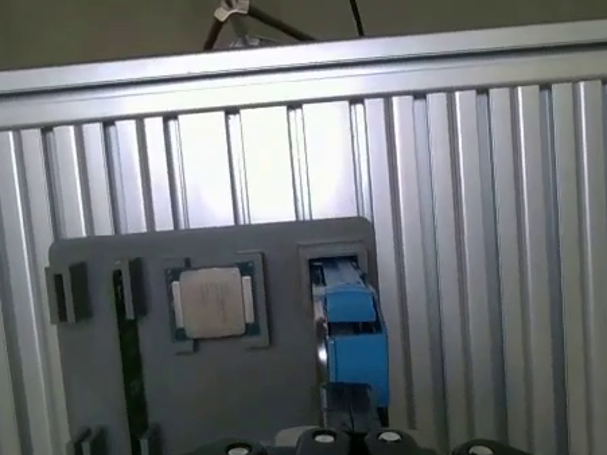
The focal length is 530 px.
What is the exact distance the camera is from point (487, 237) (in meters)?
0.34

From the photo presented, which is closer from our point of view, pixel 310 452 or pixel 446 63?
pixel 310 452

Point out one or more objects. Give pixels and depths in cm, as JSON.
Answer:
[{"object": "ribbed metal table", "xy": [545, 251], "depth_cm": 33.7}, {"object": "disk", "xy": [350, 331], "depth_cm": 18.5}, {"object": "small square silver chip", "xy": [216, 303], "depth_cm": 31.6}]

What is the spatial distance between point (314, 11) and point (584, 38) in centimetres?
80.6

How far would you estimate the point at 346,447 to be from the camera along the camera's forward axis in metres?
0.11

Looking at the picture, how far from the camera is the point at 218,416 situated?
1.098 feet

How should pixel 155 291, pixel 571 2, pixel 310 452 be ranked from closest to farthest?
pixel 310 452, pixel 155 291, pixel 571 2

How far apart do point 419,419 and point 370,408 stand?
206mm

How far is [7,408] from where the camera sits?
34.4 cm

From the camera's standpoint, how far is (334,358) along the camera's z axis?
0.18 m

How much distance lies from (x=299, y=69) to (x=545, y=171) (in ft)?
0.56

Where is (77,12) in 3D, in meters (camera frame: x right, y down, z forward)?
(-0.452, -0.429, 1.066)

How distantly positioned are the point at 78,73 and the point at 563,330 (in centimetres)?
34.8

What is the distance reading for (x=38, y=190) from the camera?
13.21 inches

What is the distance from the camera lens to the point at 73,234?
1.103ft

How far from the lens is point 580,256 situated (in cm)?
33.9

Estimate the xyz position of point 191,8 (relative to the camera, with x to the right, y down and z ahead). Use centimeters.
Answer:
(-22.2, -43.4, 106.5)

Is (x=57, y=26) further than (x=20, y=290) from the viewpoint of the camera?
Yes
